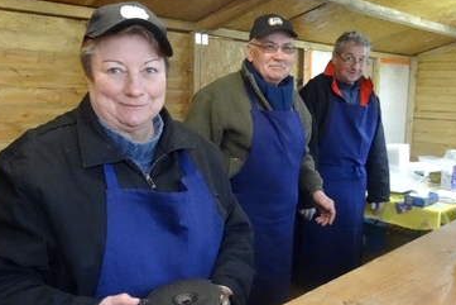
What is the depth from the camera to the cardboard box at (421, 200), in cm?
238.3
